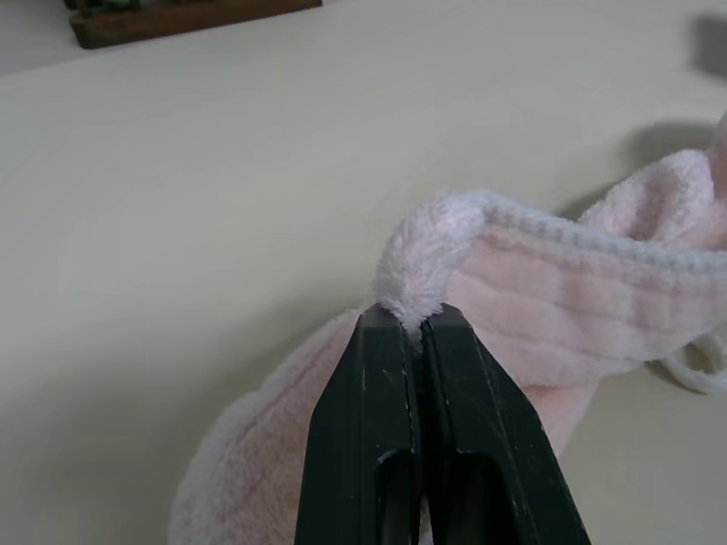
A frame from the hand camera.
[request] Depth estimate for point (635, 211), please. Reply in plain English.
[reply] Depth: 163 millimetres.
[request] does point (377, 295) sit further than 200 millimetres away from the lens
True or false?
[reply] false
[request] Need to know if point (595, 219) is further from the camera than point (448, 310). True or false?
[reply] true
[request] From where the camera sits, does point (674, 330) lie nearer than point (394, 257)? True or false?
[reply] false
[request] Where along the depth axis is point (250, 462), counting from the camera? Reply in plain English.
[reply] It's roughly 98 millimetres from the lens.
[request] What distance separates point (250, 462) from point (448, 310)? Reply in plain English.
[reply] Just about 55 millimetres.
